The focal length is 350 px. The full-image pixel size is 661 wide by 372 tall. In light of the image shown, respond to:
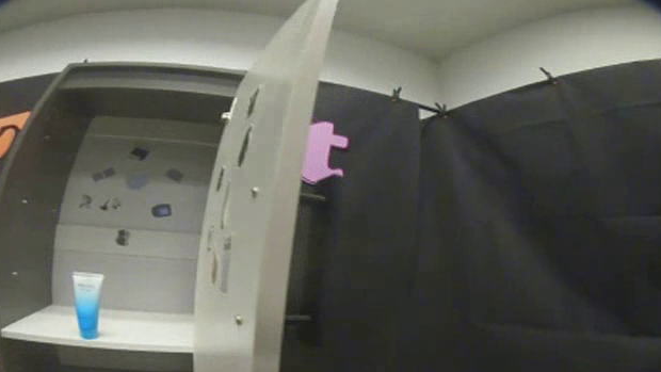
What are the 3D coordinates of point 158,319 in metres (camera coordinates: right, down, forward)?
(-0.390, 0.317, 0.656)

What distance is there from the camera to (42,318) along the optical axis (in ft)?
1.565

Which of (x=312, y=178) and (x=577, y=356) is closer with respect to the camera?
(x=577, y=356)

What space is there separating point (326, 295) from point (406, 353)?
384 mm

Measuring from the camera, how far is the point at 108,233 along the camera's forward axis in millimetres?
719

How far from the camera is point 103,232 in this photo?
71.4 centimetres

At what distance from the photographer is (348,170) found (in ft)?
3.955

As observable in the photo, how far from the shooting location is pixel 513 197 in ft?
3.313

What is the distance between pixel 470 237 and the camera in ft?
3.496

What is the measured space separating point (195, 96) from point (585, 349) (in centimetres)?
117.6

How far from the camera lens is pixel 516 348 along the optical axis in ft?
2.594

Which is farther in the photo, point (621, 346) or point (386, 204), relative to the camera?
point (386, 204)

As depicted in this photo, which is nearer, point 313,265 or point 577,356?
point 577,356

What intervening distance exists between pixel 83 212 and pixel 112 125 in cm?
27.4

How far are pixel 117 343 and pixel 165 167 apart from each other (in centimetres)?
52.1

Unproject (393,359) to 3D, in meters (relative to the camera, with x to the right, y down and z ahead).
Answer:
(0.229, 0.678, 1.053)

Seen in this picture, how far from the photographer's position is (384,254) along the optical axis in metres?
1.160
